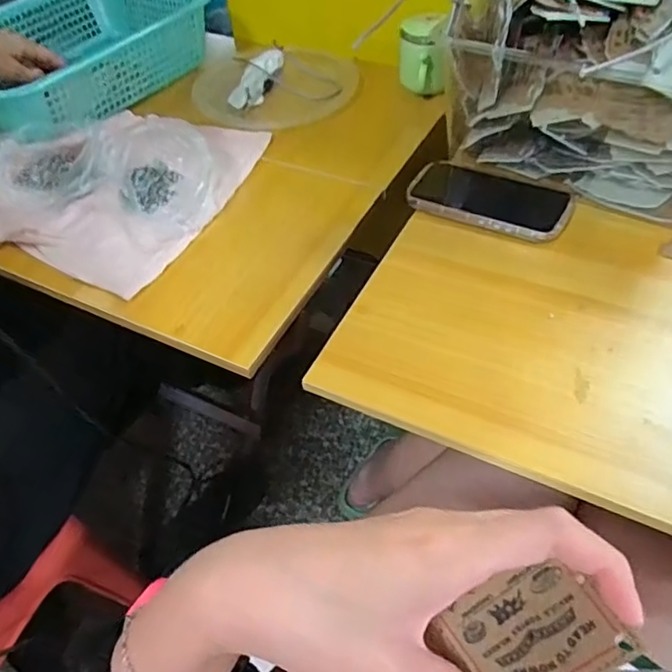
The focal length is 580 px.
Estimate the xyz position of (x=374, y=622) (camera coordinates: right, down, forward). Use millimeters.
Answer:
(13, 99, 202)

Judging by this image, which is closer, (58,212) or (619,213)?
(619,213)

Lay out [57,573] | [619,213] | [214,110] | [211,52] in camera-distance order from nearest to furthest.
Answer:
[619,213]
[57,573]
[214,110]
[211,52]

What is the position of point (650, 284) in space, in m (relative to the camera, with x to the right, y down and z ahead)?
(0.277, -0.045, 0.512)

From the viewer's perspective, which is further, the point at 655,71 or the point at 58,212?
the point at 58,212

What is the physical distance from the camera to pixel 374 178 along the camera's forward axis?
2.318ft

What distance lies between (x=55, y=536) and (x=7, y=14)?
834 mm

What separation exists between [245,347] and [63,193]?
35.3 cm

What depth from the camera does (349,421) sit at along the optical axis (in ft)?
3.562

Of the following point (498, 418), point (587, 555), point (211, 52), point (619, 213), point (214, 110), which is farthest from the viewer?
point (211, 52)

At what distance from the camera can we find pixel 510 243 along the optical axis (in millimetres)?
556

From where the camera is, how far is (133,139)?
0.717 m

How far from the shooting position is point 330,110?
0.843 metres

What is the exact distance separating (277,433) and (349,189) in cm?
52.1

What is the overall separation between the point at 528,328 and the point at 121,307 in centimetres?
39.2

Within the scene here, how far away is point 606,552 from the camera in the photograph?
198 mm

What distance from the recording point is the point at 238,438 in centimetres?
104.9

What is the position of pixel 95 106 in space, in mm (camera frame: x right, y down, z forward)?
(-328, -313, 791)

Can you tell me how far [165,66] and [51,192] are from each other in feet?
0.989

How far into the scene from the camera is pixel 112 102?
81.7 cm

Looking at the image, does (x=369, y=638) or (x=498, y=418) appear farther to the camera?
(x=498, y=418)

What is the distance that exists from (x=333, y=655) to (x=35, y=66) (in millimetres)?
878

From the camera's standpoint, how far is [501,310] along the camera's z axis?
0.512 metres
